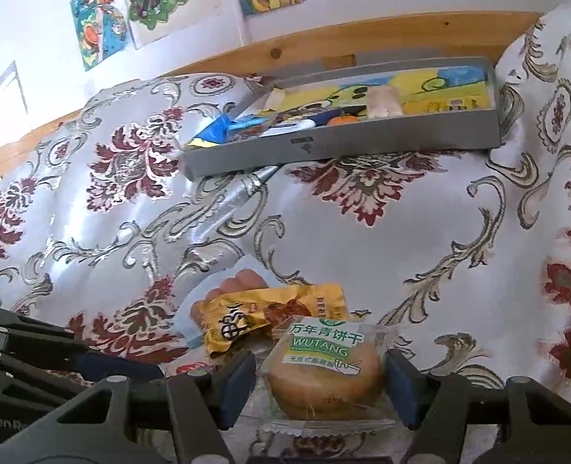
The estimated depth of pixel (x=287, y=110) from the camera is 0.547m.
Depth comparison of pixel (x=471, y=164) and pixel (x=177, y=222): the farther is pixel (x=177, y=222).
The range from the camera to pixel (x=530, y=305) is 0.138m.
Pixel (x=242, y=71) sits 0.627m from the camera.
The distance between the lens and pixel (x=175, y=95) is 0.545m.
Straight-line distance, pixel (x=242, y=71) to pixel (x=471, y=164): 0.486m.
